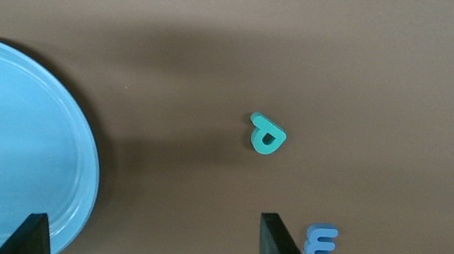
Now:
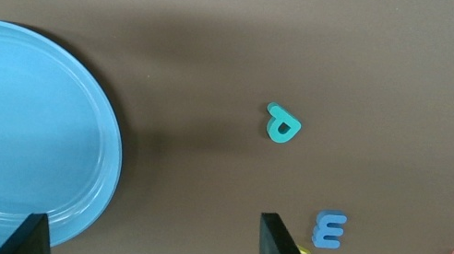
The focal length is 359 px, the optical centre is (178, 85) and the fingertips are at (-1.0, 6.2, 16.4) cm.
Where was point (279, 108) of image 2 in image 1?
[263, 118]
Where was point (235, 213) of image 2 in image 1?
[222, 227]
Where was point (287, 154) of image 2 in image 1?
[273, 165]
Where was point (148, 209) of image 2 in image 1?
[129, 226]
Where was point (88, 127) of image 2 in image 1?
[64, 142]
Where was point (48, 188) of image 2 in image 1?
[25, 206]
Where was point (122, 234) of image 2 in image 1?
[103, 253]
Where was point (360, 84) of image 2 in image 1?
[346, 91]
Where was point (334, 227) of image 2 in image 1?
[325, 241]
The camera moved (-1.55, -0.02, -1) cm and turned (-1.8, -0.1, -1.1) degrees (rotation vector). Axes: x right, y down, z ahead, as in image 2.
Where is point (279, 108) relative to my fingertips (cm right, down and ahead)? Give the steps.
Same point in image 1: (263, 118)
Lens distortion: small
Without the rotation = (263, 118) rotated by (1.8, 0.1, 1.1) degrees = (263, 108)
Shift in x = 263 - 279 = -16 px
Pixels from centre = 263 - 178 = 85 px
Depth = (focal length * move right - pixels from centre * move ahead) / shift = (359 * (-1.55) - 85 * (-1)) / (-16) = (-556.45 - (-85)) / (-16) = -471.45 / (-16) = 29.5 cm
Right of the camera = (x - centre x) * depth / focal length = (279 - 178) * 29.5 / 359 = 8.3 cm
Down from the camera = (y - centre y) * depth / focal length = (108 - 85) * 29.5 / 359 = 1.9 cm
From the fingertips = (right, down, depth) - fingertips = (8.3, 1.9, 29.5) - (-1.0, 6.2, 16.4) = (9.3, -4.3, 13.1) cm
Is that point where the fingertips would close? no
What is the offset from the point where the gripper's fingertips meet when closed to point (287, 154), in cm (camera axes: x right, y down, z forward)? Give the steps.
Same point in image 1: (273, 165)
Lens distortion: small
Without the rotation = (273, 165) rotated by (1.8, 0.1, 1.1) degrees = (272, 155)
Shift in x = 272 - 287 = -15 px
Pixels from centre = 272 - 178 = 94 px
Depth = (focal length * move right - pixels from centre * move ahead) / shift = (359 * (-1.55) - 94 * (-1)) / (-15) = (-556.45 - (-94)) / (-15) = -462.45 / (-15) = 30.8 cm
Right of the camera = (x - centre x) * depth / focal length = (287 - 178) * 30.8 / 359 = 9.4 cm
Down from the camera = (y - centre y) * depth / focal length = (154 - 85) * 30.8 / 359 = 5.9 cm
From the fingertips = (right, down, depth) - fingertips = (9.4, 5.9, 30.8) - (-1.0, 6.2, 16.4) = (10.4, -0.3, 14.4) cm
Is that point where the fingertips would close? no
